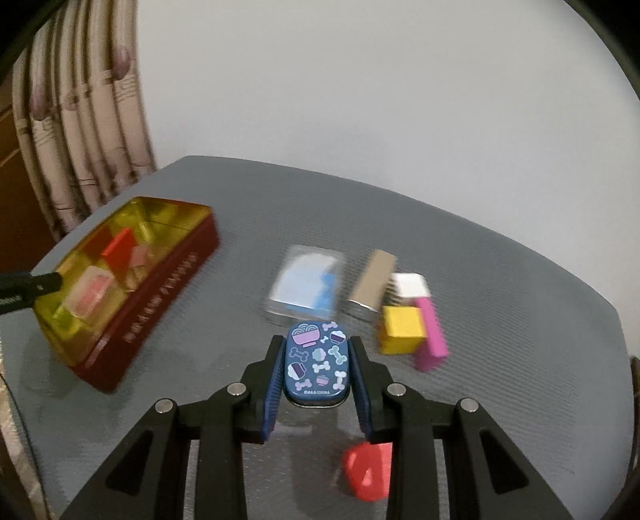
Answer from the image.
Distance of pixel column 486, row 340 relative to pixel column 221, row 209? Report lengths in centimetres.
about 38.4 cm
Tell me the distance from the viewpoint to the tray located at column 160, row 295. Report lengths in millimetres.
about 208 mm
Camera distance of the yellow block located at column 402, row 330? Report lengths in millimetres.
about 182 mm
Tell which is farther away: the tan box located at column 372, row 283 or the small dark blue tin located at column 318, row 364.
the tan box
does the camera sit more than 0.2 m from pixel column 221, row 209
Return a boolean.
true
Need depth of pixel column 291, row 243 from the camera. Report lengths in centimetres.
about 28.7 cm
